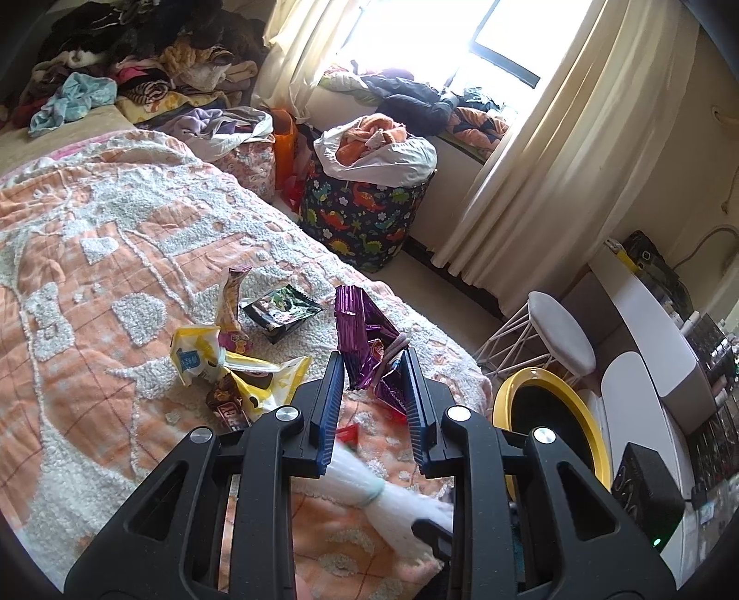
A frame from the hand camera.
Which has the larger depth value, the white stool located at (559, 333) or the crumpled purple foil wrapper located at (360, 333)? Answer in a sentence. Answer: Between the white stool located at (559, 333) and the crumpled purple foil wrapper located at (360, 333), the more distant from the lens is the white stool.
What distance separates the brown chocolate wrapper located at (227, 406) from the camera, in cm? Answer in a sentence. Answer: The brown chocolate wrapper located at (227, 406) appears at a camera distance of 17.3 cm.
which of the black packet located at (281, 311) and the dinosaur-print hamper located at (364, 216) does the camera see from farther away
Answer in a sentence. Answer: Between the black packet located at (281, 311) and the dinosaur-print hamper located at (364, 216), the one lying at greater depth is the dinosaur-print hamper.
ok so the spot at pixel (250, 75) and the spot at pixel (351, 158), which one is further away from the camera in this shot
Answer in a sentence. Answer: Of the spot at pixel (250, 75) and the spot at pixel (351, 158), the one farther from the camera is the spot at pixel (250, 75).
Find the distance between the brown chocolate wrapper located at (227, 406) and the crumpled purple foil wrapper located at (360, 333). Answer in cm. Answer in a sentence. Answer: The distance separating the brown chocolate wrapper located at (227, 406) and the crumpled purple foil wrapper located at (360, 333) is roughly 12.6 cm.
